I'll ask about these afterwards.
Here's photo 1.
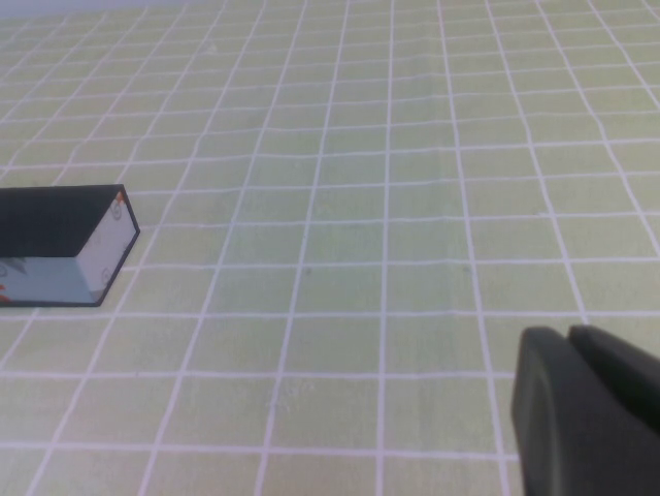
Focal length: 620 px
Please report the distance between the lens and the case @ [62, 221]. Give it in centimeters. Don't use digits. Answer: thirty-six centimetres
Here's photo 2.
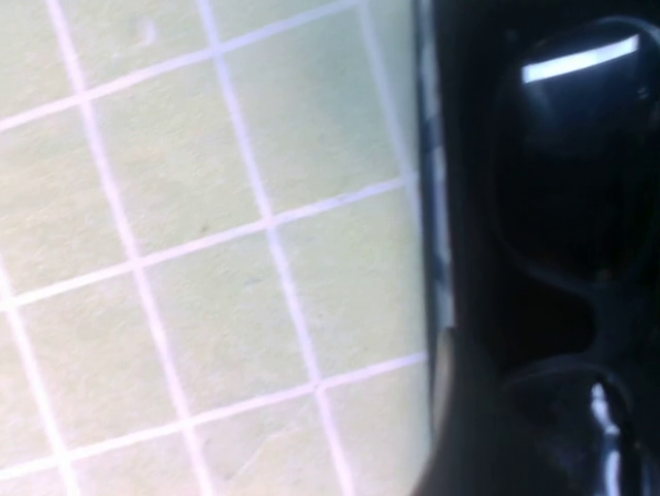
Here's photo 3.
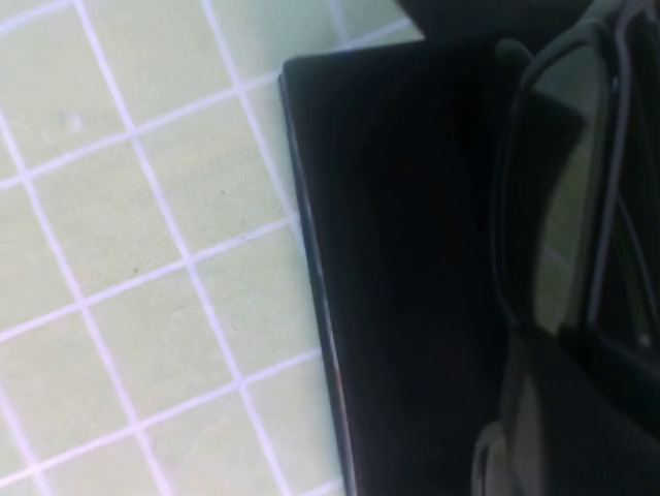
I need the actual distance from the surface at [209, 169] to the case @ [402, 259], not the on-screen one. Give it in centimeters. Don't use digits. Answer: eight centimetres
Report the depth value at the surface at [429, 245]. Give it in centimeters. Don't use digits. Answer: twenty centimetres
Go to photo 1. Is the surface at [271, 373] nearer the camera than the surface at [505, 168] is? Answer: yes
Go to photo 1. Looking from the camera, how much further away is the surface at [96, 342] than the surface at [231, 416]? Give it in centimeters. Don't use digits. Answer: five centimetres
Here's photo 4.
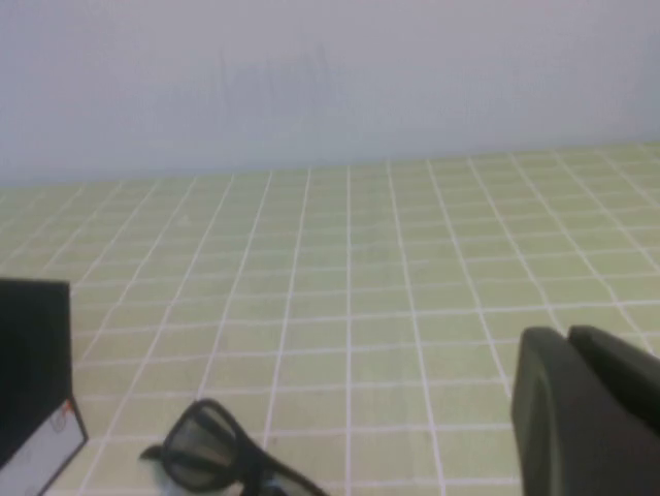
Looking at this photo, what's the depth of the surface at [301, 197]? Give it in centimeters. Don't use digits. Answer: seventy-one centimetres
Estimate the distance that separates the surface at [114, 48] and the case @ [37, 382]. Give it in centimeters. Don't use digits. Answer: fifty centimetres
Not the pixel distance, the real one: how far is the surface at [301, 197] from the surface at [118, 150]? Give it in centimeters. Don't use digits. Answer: twenty-seven centimetres
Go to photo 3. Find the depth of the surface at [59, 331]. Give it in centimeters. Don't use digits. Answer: twenty-two centimetres
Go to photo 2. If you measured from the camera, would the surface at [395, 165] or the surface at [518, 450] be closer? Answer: the surface at [518, 450]
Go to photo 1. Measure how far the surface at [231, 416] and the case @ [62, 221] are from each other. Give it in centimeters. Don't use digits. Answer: sixteen centimetres
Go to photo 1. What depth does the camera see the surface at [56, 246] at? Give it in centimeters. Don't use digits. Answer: thirty-four centimetres
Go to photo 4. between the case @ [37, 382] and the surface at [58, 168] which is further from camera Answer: the surface at [58, 168]
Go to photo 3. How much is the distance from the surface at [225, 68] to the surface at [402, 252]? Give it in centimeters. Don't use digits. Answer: nine centimetres
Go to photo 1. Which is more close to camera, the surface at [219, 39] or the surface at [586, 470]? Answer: the surface at [586, 470]
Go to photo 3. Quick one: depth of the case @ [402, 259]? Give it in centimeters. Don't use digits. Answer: twenty centimetres
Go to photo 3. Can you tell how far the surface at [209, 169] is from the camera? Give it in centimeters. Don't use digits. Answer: twenty-two centimetres
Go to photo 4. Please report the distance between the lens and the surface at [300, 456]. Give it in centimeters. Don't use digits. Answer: thirty-six centimetres
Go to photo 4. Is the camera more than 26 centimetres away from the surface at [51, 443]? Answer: yes
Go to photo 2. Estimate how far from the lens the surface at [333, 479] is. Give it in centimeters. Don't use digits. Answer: eighteen centimetres
